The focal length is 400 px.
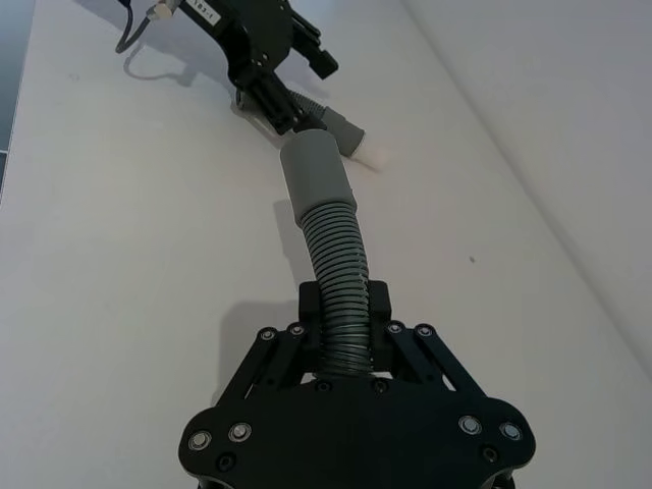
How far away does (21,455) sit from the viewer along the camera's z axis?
14.2cm

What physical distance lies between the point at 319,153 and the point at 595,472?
264mm

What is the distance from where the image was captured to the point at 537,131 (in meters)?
0.505

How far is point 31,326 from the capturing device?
167 millimetres

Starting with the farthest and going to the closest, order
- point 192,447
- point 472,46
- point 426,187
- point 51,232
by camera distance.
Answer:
point 472,46 > point 426,187 > point 51,232 > point 192,447

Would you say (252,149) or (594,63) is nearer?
(252,149)

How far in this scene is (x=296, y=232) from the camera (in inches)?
10.19

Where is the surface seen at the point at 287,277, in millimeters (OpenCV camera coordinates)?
(-24, 20, 243)

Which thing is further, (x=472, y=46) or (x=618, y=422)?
(x=472, y=46)

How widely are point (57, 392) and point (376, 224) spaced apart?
23.1 cm

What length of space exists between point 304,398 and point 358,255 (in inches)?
2.96

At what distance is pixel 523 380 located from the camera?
278 mm

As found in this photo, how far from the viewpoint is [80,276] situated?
0.186m

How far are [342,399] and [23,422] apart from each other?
0.126m

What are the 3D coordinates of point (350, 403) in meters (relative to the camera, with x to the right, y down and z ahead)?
(0.006, 0.042, 0.105)

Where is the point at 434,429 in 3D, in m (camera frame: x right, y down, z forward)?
(0.026, 0.045, 0.097)

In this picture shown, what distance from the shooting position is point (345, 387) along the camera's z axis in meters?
0.111

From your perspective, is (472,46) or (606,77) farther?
(472,46)

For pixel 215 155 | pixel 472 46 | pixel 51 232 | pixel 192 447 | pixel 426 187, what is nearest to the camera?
pixel 192 447

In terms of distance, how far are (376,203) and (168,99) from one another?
17.9 centimetres

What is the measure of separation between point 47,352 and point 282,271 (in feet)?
0.403

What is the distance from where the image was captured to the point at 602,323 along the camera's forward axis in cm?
36.4

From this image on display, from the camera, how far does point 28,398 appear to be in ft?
0.498
